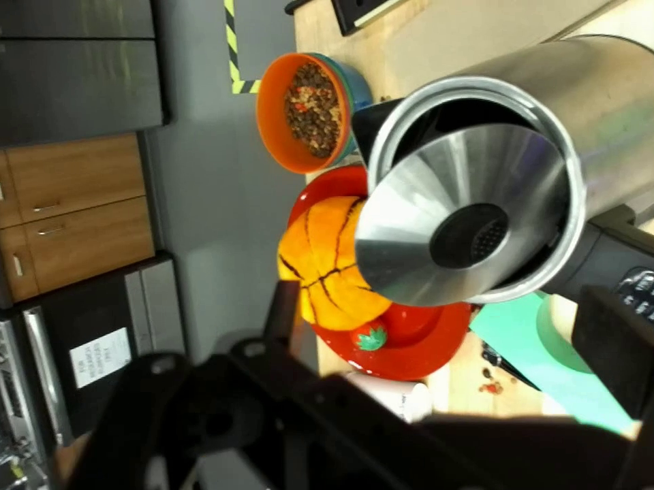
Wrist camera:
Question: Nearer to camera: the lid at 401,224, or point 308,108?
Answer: lid at 401,224

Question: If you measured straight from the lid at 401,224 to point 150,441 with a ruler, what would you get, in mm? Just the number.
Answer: 149

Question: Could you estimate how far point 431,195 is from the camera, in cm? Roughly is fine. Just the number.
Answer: 21

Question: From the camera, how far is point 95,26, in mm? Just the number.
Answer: 2014

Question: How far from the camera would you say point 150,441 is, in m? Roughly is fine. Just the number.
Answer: 0.09

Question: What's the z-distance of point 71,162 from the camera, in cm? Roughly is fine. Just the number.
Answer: 225

